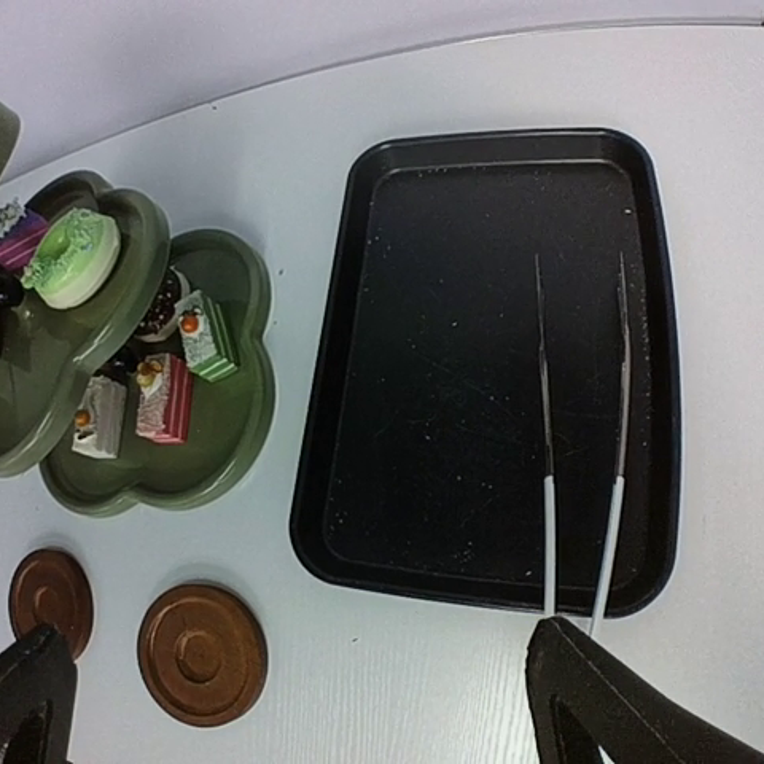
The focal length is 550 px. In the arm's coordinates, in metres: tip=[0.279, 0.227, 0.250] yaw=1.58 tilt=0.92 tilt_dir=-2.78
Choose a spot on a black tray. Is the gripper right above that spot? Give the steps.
Black tray: pixel (422, 468)
Spot straight below the gripper: (464, 606)
Gap right in the image ≈ -0.024 m
Gap up in the image ≈ 0.090 m
Image right, in the arm's axes = (cos(yaw), sin(yaw)) = (cos(1.58), sin(1.58)) = (-0.009, 1.000)
Image up, in the arm's axes = (-sin(yaw), cos(yaw)) = (-1.000, -0.009)
Move = gap right * image right + gap up * image up = -0.024 * (-0.009, 1.000) + 0.090 * (-1.000, -0.009) = (-0.090, -0.025) m
Goal = tip + move = (0.279, 0.227) + (-0.090, -0.025) = (0.189, 0.202) m
Distance to move = sqrt((-0.090)^2 + (-0.025)^2) = 0.093 m
Lined up (within 0.02 m)? 0.093 >= 0.02, so no
